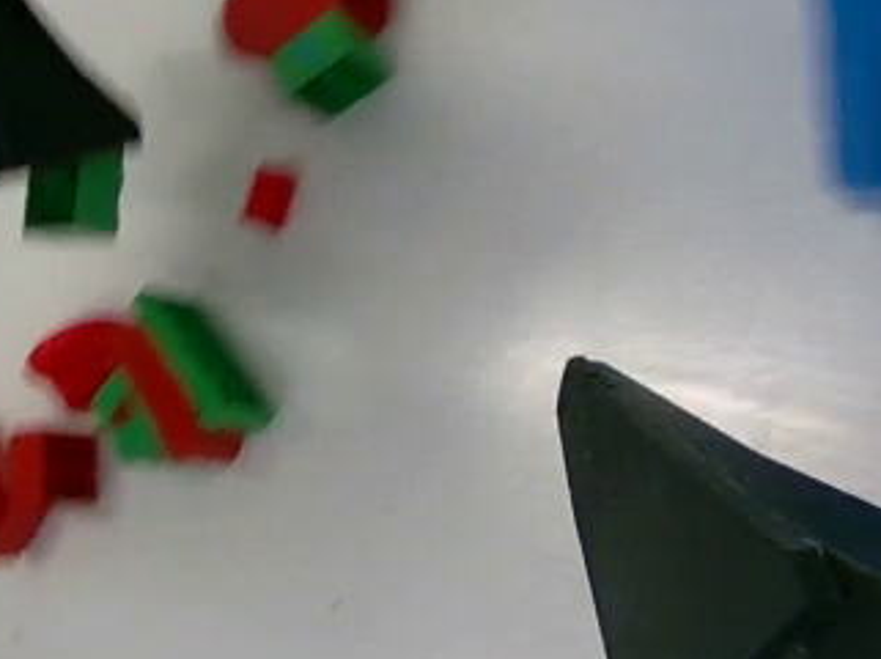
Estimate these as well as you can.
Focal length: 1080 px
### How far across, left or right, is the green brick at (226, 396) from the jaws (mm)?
Left 18 mm

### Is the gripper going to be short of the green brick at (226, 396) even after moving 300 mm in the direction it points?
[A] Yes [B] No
[B] No

